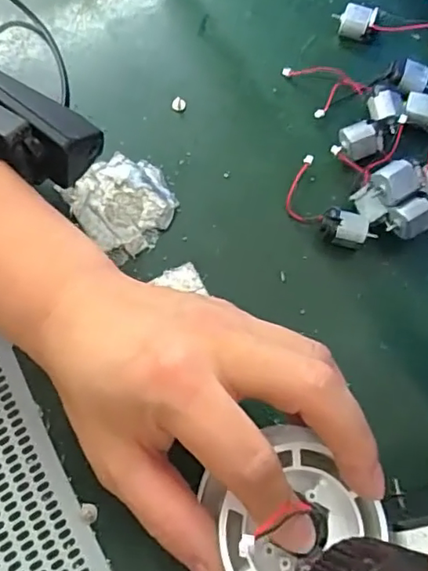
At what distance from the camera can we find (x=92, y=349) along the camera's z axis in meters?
0.202

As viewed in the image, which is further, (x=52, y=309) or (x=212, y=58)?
(x=212, y=58)

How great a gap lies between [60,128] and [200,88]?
0.385 ft

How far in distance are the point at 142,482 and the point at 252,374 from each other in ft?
0.174

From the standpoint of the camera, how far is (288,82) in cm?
33.7

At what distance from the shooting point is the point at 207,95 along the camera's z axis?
343 millimetres

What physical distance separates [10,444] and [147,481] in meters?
0.108

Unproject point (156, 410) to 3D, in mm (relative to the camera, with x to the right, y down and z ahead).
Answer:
(-18, 39, 182)

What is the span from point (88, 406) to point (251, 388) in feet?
0.193

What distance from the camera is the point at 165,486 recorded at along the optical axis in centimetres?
19.6

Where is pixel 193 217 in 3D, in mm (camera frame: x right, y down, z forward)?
(-12, -39, 317)

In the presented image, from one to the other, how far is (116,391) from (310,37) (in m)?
0.268

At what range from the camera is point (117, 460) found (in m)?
0.199

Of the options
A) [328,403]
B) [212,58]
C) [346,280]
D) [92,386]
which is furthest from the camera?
[212,58]

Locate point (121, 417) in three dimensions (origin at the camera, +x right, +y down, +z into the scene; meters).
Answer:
(-0.031, 0.043, 0.192)

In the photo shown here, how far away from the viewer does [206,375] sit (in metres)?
0.183

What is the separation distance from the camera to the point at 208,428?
17.6 cm

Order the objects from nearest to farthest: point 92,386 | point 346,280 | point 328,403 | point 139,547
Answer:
1. point 328,403
2. point 92,386
3. point 139,547
4. point 346,280

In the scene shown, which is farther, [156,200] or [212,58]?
[212,58]

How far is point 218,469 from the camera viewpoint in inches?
6.94

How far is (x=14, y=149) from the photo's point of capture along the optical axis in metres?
0.250

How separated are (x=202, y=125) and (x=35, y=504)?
0.725 feet

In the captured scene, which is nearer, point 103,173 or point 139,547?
point 139,547
